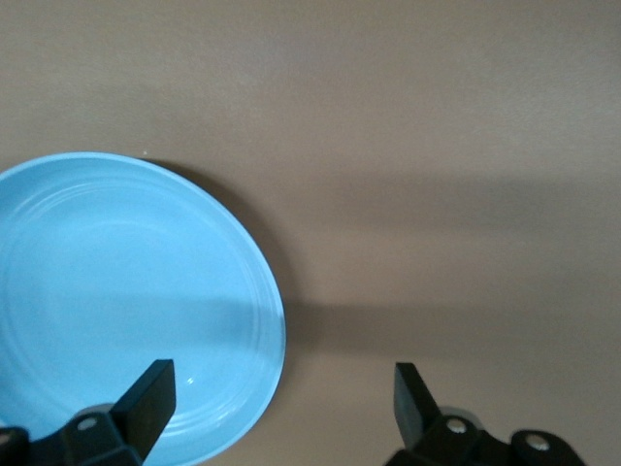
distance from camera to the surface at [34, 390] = 241 millimeters
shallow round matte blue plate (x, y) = [127, 306]
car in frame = no
